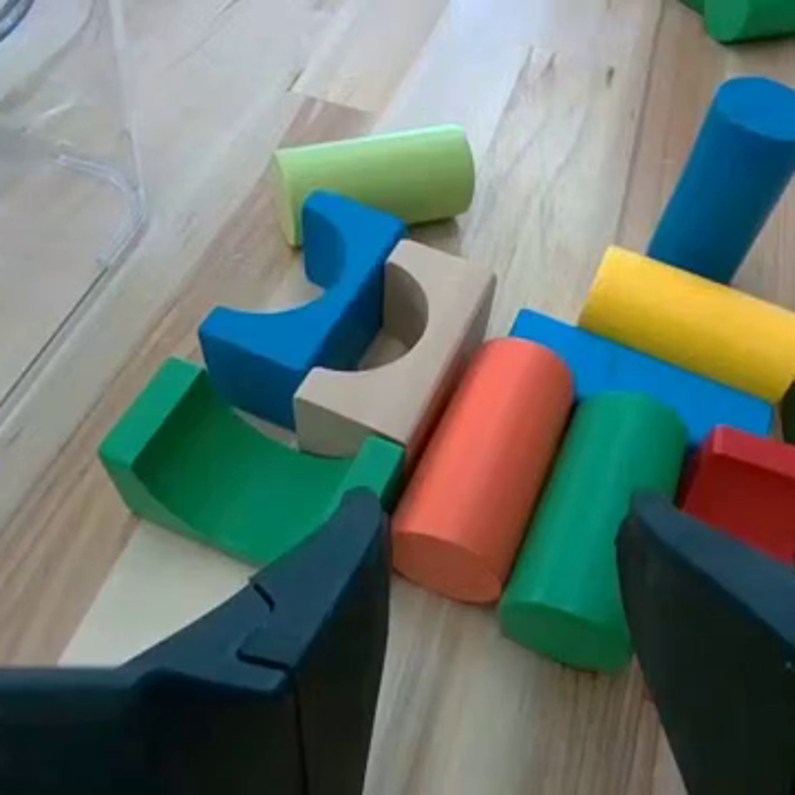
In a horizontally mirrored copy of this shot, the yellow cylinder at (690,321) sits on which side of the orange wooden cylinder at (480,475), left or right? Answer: Left.
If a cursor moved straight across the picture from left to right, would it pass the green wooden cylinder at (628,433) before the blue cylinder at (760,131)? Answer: Yes.
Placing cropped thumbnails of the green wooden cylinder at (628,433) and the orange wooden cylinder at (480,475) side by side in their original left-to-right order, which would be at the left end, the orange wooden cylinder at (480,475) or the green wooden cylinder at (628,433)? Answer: The orange wooden cylinder.
